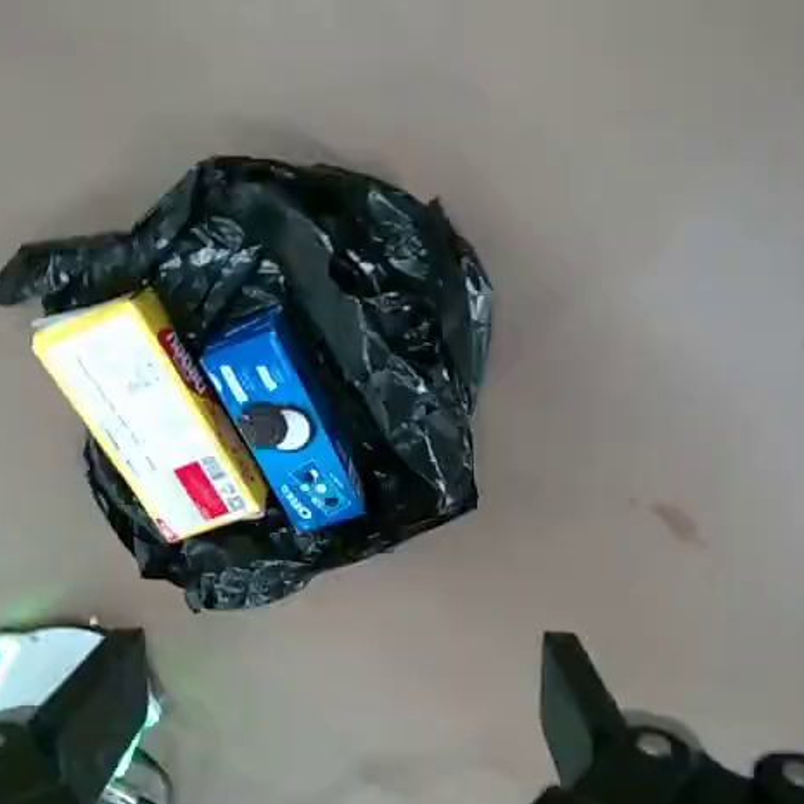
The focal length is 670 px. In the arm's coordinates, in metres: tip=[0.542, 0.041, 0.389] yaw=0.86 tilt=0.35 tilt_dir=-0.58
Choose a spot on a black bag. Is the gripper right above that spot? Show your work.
Black bag: pixel (381, 294)
Going straight down, the gripper lands at: (354, 286)
Offset right in the image ≈ 0.017 m
Offset up in the image ≈ -0.006 m
Image right, in the arm's axes = (cos(yaw), sin(yaw)) = (cos(0.86), sin(0.86)) = (0.652, 0.758)
Image up, in the arm's axes = (-sin(yaw), cos(yaw)) = (-0.758, 0.652)
Move = offset right × image right + offset up × image up = 0.017 × (0.652, 0.758) + (-0.006) × (-0.758, 0.652) = (0.016, 0.009) m
Goal = tip + move = (0.542, 0.041) + (0.016, 0.009) = (0.558, 0.050) m
Length of the move = √(0.016² + 0.009²) = 0.018 m
Lined up (within 0.02 m)? 0.018 < 0.02, so yes
